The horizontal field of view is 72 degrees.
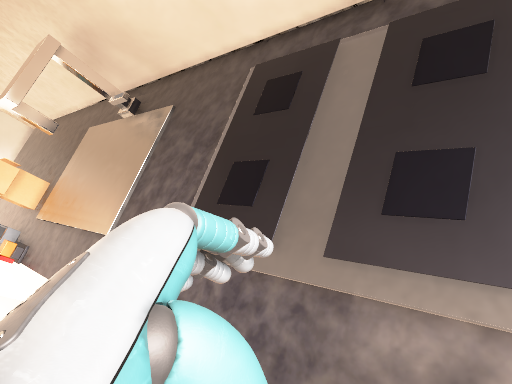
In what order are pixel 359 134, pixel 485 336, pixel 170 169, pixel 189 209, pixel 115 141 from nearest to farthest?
pixel 189 209 < pixel 485 336 < pixel 359 134 < pixel 170 169 < pixel 115 141

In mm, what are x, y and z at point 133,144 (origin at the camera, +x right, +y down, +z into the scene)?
(-397, -154, 1131)

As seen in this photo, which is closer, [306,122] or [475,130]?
[475,130]

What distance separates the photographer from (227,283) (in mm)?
605

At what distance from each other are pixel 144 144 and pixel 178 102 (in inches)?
6.70

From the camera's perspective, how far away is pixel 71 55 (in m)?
1.113

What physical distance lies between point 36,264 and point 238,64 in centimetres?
94.3

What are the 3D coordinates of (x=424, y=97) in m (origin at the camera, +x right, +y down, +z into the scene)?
(0.250, -0.140, 0.518)

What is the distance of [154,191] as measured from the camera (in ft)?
3.022

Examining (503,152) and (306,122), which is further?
(306,122)

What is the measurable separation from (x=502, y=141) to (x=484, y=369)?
0.257 metres

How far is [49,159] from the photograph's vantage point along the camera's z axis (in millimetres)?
1738

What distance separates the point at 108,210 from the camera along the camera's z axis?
101.0cm

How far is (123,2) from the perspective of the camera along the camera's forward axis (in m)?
0.985

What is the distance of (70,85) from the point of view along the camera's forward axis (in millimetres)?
1593

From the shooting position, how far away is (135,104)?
1263 millimetres

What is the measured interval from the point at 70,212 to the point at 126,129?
1.121ft

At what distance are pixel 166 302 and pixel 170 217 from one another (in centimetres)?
3.5

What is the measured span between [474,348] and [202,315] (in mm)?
370

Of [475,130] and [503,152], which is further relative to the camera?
[475,130]

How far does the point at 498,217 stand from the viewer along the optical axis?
38.3 centimetres

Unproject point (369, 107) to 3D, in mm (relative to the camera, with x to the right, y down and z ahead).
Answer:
(187, -139, 576)

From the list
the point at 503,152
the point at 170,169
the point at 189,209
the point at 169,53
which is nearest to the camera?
the point at 189,209
